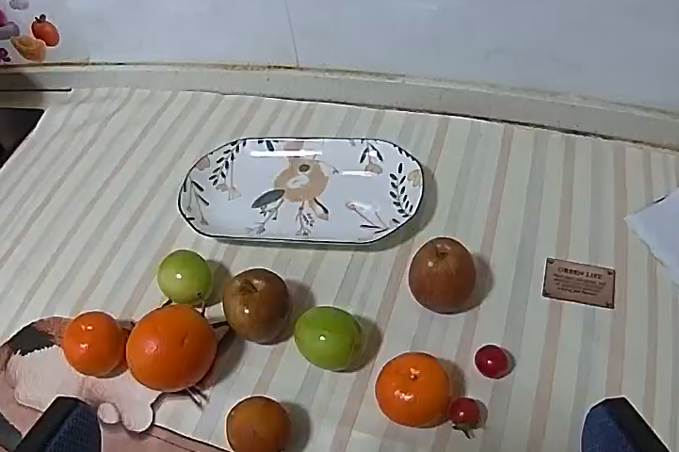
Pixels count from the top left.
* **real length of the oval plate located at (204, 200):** 28.0 cm.
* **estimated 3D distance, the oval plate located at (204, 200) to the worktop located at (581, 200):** 43.1 cm.
